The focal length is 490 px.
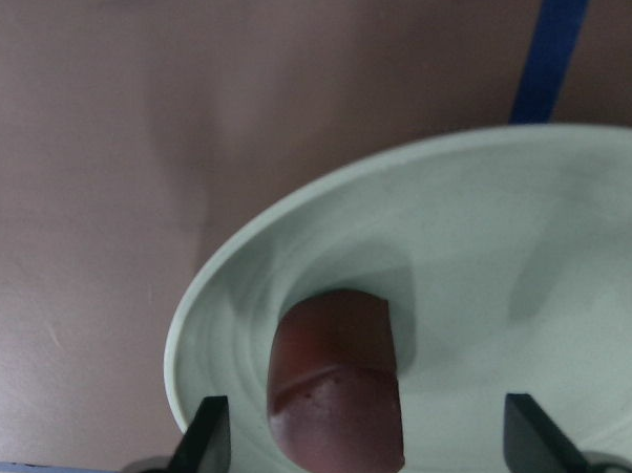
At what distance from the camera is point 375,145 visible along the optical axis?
0.12 meters

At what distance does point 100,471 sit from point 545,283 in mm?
224

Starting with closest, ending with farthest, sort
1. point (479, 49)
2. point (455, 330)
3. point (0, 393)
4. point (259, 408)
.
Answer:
point (479, 49) → point (455, 330) → point (259, 408) → point (0, 393)

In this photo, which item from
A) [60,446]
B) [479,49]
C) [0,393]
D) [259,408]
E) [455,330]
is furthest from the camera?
[60,446]

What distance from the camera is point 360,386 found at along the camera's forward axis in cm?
12.8

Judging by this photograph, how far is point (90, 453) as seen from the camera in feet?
0.76

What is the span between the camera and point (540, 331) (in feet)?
0.52

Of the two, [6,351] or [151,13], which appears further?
[6,351]

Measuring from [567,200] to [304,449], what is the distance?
9.9 centimetres

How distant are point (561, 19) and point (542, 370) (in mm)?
118

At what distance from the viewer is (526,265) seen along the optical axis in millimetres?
142

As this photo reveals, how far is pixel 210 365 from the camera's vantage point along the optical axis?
0.16 meters

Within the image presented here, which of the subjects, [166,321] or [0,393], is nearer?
[166,321]

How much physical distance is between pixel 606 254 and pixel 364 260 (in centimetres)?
6.9

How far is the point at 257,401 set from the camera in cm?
18.1

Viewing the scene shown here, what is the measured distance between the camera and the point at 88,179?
0.452ft

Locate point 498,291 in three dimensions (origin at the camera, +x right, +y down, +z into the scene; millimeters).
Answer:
(56, 17, 148)

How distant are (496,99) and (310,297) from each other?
0.08m

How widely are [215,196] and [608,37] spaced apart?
104 mm

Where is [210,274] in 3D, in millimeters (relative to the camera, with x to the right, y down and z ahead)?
(-25, 9, 118)

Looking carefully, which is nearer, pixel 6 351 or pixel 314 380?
pixel 314 380

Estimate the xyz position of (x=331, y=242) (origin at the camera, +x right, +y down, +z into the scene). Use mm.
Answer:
(4, 2, 139)

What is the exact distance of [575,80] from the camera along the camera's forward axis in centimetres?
11.2
